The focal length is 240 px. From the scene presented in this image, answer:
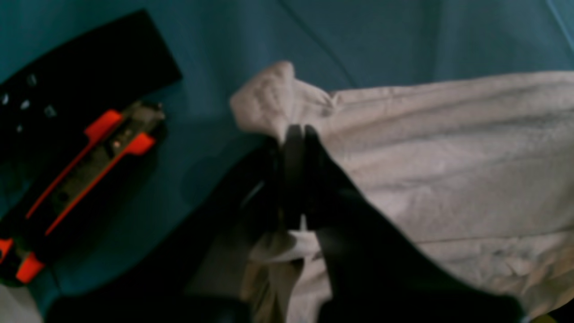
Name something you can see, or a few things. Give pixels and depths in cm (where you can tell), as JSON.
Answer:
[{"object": "teal table cloth", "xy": [215, 41], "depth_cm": 15.0}, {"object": "T-shirt", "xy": [448, 171]}]

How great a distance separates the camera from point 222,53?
15.2cm

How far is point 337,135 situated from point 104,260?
0.614 feet

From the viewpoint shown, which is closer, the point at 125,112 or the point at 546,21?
the point at 125,112

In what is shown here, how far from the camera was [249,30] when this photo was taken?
0.498 ft

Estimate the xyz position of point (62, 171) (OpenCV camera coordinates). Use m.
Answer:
(-0.137, 0.004, 0.144)

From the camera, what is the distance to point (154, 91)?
0.480 feet

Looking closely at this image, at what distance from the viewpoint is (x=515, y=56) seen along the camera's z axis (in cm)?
18.2

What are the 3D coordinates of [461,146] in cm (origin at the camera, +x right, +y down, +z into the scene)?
(12.5, -1.3, 17.9)

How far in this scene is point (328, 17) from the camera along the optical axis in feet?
0.516

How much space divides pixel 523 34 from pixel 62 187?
0.336 metres

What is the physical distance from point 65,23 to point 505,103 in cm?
29.3

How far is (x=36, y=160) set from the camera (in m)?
0.146

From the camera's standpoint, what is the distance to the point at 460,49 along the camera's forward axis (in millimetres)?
175

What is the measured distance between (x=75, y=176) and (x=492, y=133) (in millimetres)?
287

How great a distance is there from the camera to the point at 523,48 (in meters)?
0.182
